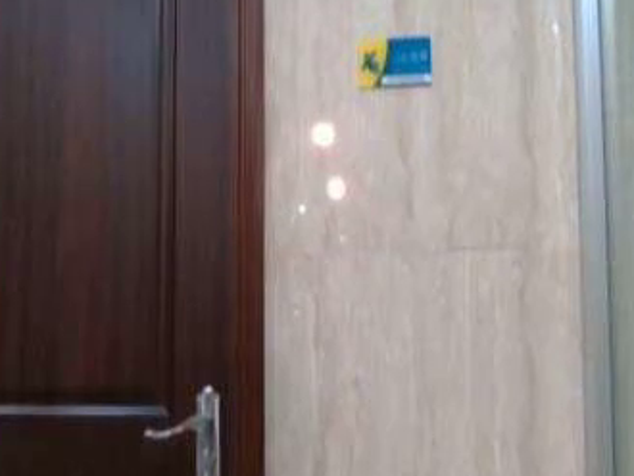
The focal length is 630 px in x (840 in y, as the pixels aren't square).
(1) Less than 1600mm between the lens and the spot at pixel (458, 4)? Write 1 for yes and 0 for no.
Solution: 1
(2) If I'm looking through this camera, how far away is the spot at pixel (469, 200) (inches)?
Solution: About 40.9in.
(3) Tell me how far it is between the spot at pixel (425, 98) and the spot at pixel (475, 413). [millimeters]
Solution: Around 396mm.
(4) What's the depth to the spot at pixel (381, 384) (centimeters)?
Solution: About 100.1cm from the camera.
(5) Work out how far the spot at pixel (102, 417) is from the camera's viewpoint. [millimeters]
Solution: Its depth is about 1109mm.
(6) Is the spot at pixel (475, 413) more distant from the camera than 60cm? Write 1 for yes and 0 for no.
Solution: 1
